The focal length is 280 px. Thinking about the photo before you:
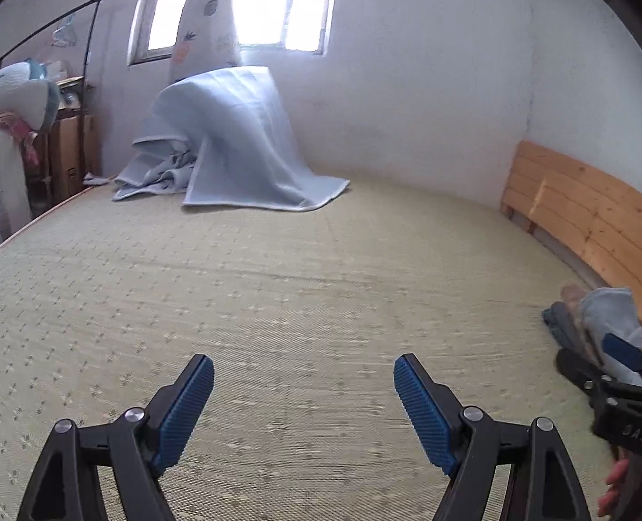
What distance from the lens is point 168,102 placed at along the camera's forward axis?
2.498 feet

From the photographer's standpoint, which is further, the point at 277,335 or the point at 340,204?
the point at 340,204

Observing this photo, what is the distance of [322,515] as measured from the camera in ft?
0.511

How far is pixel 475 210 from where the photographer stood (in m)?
1.225

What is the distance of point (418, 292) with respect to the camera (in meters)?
0.482

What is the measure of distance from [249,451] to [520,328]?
51.9 cm

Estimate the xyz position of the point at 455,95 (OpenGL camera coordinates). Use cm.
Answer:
(70.0, 86.1, -112.5)

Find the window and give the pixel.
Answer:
[240, 10]

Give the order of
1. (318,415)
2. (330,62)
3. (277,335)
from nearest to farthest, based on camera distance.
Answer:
(318,415)
(277,335)
(330,62)

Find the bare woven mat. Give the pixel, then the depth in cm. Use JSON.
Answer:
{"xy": [262, 295], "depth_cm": 40.5}

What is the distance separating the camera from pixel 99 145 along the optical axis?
1.049 metres

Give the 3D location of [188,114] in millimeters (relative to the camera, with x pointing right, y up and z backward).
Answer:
(-439, 512, -775)

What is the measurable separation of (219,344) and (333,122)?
3.765ft

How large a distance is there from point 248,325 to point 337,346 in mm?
120

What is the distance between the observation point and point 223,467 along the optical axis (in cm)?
17.9

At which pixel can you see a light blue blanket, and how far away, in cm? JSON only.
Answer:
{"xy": [234, 144], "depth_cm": 76.1}

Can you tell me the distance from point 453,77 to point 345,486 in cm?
160.0

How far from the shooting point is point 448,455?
0.059 m

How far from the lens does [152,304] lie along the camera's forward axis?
1.117ft

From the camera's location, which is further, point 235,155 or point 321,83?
point 321,83
